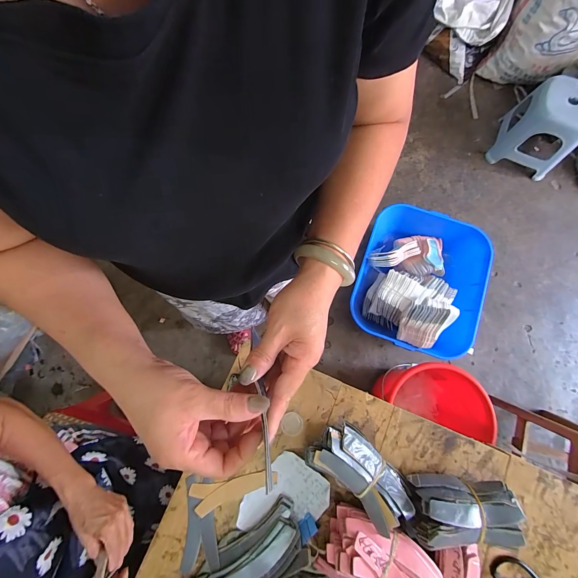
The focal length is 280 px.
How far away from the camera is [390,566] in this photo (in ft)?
1.563

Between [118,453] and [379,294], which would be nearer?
[118,453]

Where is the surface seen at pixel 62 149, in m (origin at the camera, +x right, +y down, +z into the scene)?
(-0.119, -0.074, 0.150)

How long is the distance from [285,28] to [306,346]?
219mm

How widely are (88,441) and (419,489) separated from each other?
2.377 feet

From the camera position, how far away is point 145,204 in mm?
186

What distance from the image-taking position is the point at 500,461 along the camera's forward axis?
583 millimetres

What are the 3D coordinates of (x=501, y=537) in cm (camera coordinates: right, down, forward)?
(37.6, 43.9, 50.2)

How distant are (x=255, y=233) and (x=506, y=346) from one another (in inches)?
57.25

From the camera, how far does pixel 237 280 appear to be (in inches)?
13.74

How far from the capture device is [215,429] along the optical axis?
0.266 m

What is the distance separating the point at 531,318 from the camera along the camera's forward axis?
1.308 metres

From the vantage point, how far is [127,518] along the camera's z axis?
0.504 metres

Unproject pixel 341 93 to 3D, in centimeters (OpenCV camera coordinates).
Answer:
(3.3, -12.2, 17.8)

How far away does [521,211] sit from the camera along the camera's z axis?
143.1cm

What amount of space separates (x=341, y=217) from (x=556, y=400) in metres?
1.552

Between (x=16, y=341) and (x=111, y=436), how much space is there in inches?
31.30

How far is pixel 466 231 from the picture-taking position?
125.9cm

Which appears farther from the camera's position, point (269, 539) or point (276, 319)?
point (269, 539)

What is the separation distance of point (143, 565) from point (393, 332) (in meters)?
1.070

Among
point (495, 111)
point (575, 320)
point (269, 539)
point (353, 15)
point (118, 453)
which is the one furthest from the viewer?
point (495, 111)

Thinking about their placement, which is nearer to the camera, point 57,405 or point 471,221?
point 57,405

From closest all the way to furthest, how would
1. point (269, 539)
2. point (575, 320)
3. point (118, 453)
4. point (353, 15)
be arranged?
1. point (353, 15)
2. point (269, 539)
3. point (118, 453)
4. point (575, 320)
